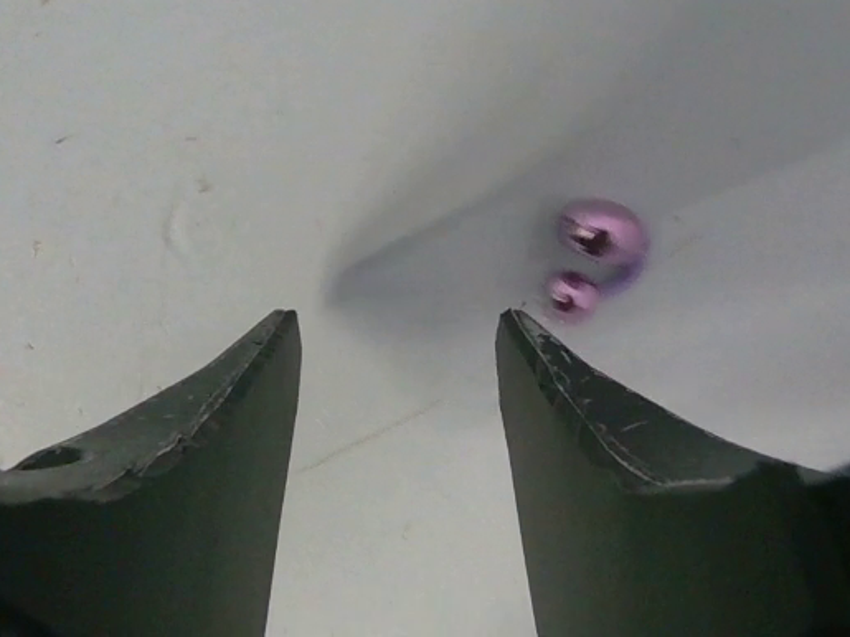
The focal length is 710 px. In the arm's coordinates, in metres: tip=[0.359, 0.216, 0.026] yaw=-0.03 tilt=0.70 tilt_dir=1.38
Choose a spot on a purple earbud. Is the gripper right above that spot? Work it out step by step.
Purple earbud: pixel (601, 228)
Where the gripper would land: (390, 307)
Error right in the image ≈ 0.048 m
Error up in the image ≈ 0.017 m
Image right, in the arm's axes = (cos(yaw), sin(yaw)) = (cos(-0.03), sin(-0.03)) = (1.000, -0.030)
Image up, in the arm's axes = (-sin(yaw), cos(yaw)) = (0.030, 1.000)
Move = error right × image right + error up × image up = 0.048 × (1.000, -0.030) + 0.017 × (0.030, 1.000) = (0.049, 0.016) m
New position = tip + move = (0.359, 0.216) + (0.049, 0.016) = (0.408, 0.232) m
Length of the move = √(0.049² + 0.016²) = 0.052 m
Lined up (within 0.02 m)? 0.052 ≥ 0.02, so no
